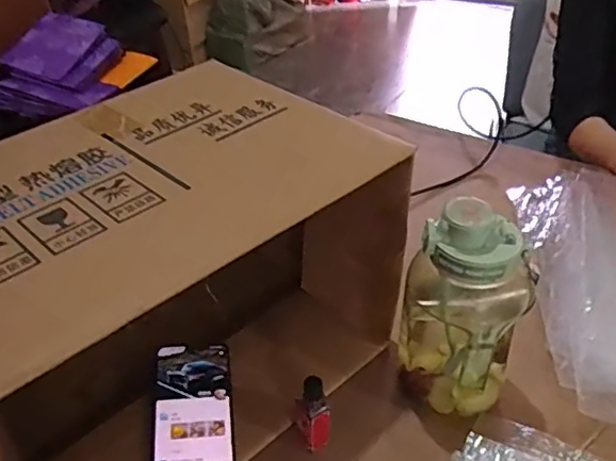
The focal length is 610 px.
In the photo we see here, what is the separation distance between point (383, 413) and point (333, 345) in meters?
0.093

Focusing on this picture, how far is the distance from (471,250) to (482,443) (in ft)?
0.554

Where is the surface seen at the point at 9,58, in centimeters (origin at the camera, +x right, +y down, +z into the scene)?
(-82.2, -47.0, 170.8)

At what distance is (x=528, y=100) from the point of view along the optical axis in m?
1.475

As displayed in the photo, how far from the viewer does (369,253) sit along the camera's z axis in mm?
624

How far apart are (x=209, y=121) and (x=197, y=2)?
2.421 metres

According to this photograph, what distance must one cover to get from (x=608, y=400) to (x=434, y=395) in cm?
16.6

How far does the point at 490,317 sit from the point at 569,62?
2.321 feet

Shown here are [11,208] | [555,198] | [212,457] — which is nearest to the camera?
[11,208]

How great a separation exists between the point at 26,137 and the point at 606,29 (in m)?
0.906

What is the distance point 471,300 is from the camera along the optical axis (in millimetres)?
536

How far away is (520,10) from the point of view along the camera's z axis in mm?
1434

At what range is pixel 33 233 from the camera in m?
0.432

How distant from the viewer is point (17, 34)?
68.13 inches

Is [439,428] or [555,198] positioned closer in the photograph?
[439,428]

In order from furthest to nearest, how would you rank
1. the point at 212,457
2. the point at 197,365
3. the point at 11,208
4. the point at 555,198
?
the point at 555,198, the point at 197,365, the point at 212,457, the point at 11,208

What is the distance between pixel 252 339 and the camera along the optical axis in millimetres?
637

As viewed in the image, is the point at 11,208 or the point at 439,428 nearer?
the point at 11,208

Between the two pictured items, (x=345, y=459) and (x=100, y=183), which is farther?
(x=345, y=459)

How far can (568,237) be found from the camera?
2.622ft

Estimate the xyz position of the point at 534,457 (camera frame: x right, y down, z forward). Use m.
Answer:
(0.195, 0.196, 0.518)

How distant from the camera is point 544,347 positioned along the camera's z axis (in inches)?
25.39

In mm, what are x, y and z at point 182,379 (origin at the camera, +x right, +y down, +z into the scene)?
(-125, 149, 594)
